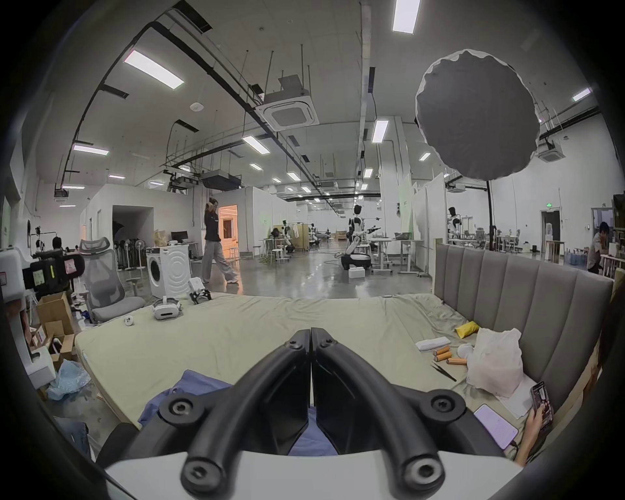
The depth of pixel [168, 330] is 0.71 meters.
The range from the camera to pixel [279, 219] is 7.87 meters.
Seen from the camera, pixel [352, 129] lies at a depth of 5.99 meters.
